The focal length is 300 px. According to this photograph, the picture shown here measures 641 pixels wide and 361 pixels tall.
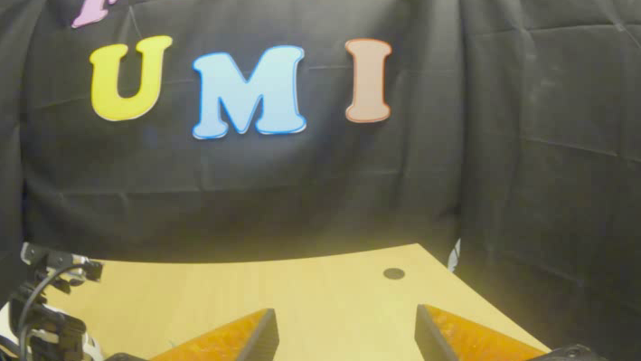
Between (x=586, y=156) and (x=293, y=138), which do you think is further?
(x=293, y=138)

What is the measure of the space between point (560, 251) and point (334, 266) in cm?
65.1

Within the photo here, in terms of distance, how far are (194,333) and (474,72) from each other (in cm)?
124.9

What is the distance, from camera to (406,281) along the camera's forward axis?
0.608m

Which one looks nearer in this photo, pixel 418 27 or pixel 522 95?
pixel 522 95

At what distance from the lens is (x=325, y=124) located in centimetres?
90.1

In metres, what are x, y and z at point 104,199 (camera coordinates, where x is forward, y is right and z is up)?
(0.814, -0.764, -0.076)

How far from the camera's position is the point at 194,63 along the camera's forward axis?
82.5 cm

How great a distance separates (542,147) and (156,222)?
1.257 m

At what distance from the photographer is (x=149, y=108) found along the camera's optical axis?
81.3cm

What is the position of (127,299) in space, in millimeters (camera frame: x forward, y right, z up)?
(516, -458, -310)

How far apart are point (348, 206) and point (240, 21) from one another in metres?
0.823

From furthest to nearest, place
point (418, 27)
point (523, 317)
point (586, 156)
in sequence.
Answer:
point (418, 27) → point (523, 317) → point (586, 156)

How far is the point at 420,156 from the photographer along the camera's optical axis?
0.969 meters

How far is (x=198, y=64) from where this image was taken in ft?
2.688

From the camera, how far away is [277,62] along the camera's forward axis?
86.2 cm

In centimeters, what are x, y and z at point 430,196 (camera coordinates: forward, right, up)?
(99.1, 39.6, -6.7)

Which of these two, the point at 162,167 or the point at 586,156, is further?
the point at 162,167

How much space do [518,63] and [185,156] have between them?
1156 mm

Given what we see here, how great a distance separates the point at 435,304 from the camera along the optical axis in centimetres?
50.8

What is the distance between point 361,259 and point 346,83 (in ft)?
2.059

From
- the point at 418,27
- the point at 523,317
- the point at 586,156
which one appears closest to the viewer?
the point at 586,156

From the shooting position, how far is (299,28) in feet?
2.908
